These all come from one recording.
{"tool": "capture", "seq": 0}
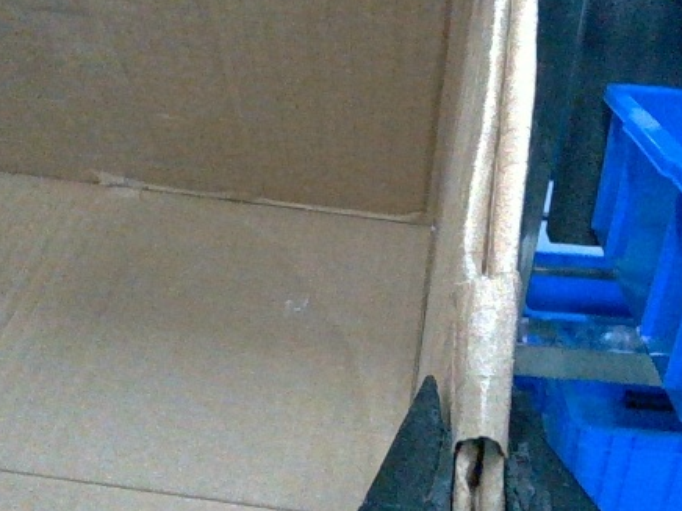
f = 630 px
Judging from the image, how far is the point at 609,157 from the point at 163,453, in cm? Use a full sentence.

The segment joining the point at 609,157 and the point at 163,453 has a length of 53.8 centimeters.

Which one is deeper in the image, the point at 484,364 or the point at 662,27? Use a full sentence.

Comparing how far the point at 662,27 and the point at 484,364 are from the camera, the farther is the point at 662,27.

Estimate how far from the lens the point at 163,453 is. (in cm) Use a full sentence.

The point at 163,453 has a depth from the camera of 26.3 centimeters.

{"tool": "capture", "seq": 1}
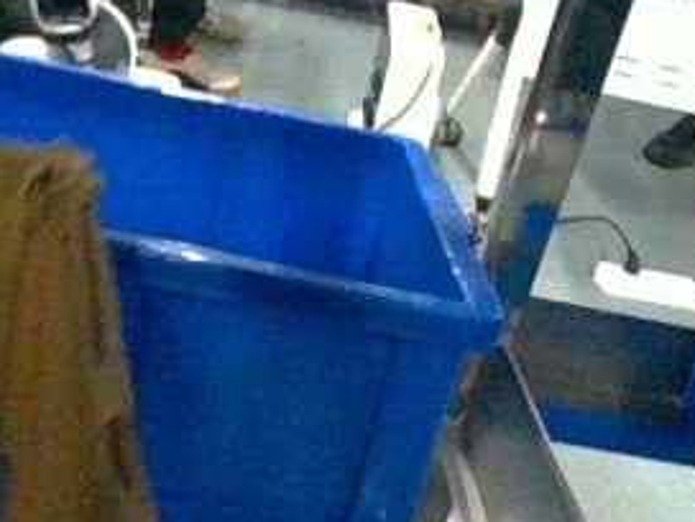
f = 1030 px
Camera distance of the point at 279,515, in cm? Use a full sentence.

The distance between the lens and the point at 279,515 is 47.2 centimeters.

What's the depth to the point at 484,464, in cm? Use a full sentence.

The estimated depth of the point at 484,464 from the camera is 72.4 centimeters.

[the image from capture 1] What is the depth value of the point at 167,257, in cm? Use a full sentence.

From the lens, the point at 167,257 is about 41.0 centimeters away.

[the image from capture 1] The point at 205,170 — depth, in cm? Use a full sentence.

The z-distance from the camera to the point at 205,170 is 74.6 centimeters.

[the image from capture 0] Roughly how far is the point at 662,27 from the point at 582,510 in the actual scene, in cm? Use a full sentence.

The direct distance between the point at 662,27 and the point at 582,510 works out to 71.1 centimeters.

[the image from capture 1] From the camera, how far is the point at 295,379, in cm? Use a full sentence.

Measured from the camera, the point at 295,379 is 44.1 centimeters away.

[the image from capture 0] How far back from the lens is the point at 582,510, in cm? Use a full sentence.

Looking through the camera, the point at 582,510 is about 6.7 centimeters away.

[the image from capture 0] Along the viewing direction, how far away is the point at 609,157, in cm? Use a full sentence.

The depth of the point at 609,157 is 62.8 centimeters.

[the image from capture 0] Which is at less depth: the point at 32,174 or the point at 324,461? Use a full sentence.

From the camera's viewpoint, the closer of the point at 32,174 and the point at 324,461 is the point at 324,461.

